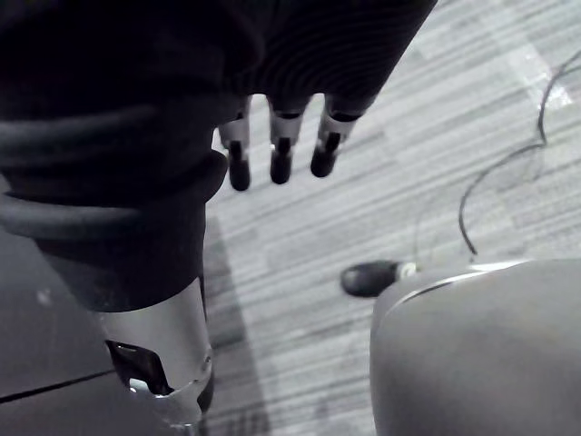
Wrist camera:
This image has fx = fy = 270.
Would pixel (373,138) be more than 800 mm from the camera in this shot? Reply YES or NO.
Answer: NO
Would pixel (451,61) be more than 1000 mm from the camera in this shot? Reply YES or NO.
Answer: NO
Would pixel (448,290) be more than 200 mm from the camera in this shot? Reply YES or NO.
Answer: NO
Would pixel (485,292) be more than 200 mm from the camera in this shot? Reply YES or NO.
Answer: NO
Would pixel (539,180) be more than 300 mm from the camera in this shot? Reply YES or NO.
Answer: YES
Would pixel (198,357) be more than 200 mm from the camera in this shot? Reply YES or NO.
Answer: NO
